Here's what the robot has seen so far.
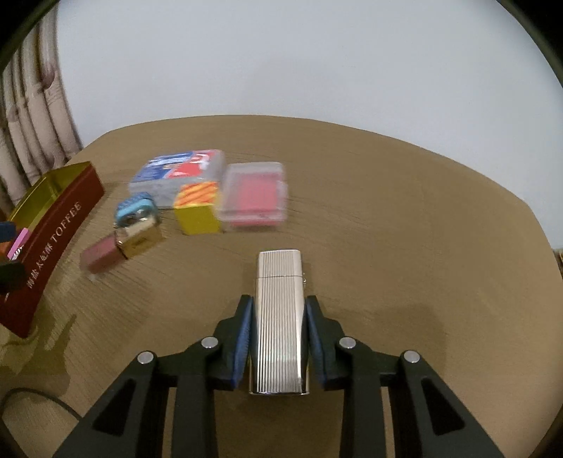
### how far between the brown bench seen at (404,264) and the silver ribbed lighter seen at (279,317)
That's roughly 110 mm.

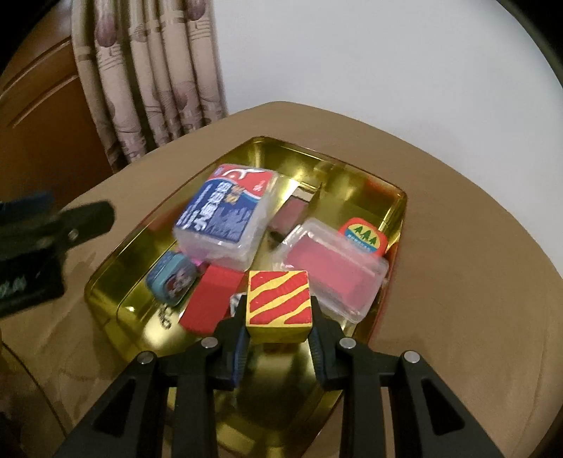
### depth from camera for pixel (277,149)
Pixel (277,149) sits about 229 mm away.

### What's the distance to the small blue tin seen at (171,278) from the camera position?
It's roughly 138 mm from the lens.

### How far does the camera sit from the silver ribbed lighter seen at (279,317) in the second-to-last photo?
I'd say 99 mm.

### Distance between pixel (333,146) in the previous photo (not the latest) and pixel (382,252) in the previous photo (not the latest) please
approx 187 mm

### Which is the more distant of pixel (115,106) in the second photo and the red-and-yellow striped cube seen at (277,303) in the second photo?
Pixel (115,106) in the second photo is further away.

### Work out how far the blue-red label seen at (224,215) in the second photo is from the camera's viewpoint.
Close to 142 mm.

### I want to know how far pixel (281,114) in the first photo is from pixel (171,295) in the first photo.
Just about 370 mm.

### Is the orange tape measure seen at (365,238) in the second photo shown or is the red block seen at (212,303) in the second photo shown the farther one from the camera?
The orange tape measure is further away.

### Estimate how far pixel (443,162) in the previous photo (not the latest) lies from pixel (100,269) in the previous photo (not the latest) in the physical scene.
488 mm

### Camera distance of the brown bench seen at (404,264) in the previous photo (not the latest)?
About 146 mm.

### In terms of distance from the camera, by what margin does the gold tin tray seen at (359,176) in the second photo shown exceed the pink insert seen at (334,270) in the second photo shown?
53 mm.

